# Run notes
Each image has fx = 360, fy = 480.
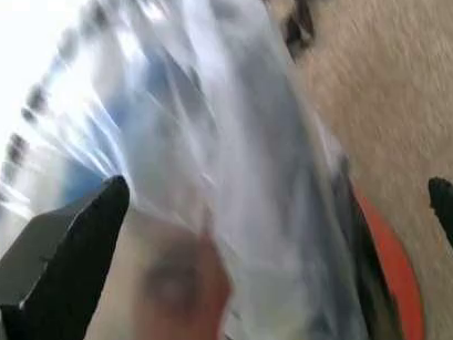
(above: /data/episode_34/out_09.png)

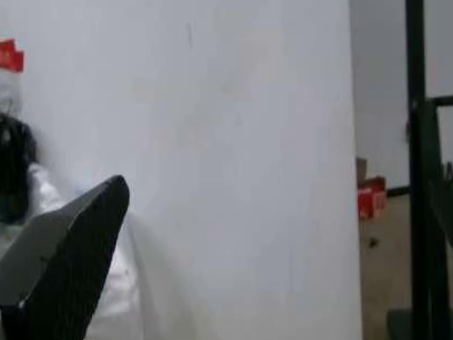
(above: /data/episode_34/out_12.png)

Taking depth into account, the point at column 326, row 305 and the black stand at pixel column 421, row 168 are 0.42 m apart.
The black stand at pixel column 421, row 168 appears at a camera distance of 0.82 m.
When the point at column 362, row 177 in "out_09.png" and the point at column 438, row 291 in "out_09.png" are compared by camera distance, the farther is the point at column 362, row 177 in "out_09.png".
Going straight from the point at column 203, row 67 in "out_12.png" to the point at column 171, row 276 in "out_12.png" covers 0.24 m.
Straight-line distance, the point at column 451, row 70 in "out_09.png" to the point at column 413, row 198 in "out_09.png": 0.09 m.
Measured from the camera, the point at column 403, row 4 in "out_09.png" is 0.36 m away.
